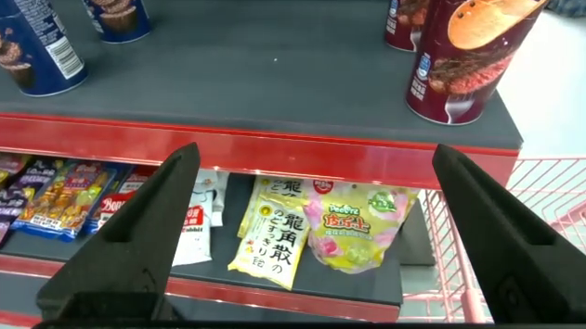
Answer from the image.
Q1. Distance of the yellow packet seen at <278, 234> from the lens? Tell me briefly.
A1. In this image, the depth of the yellow packet seen at <278, 234> is roughly 24.5 in.

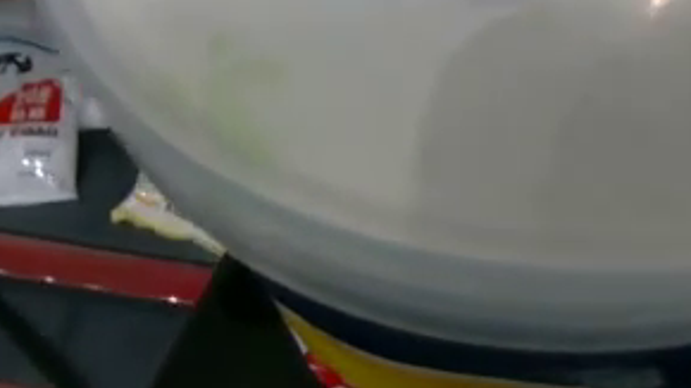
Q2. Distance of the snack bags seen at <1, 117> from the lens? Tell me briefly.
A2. In this image, the depth of the snack bags seen at <1, 117> is roughly 29.8 in.

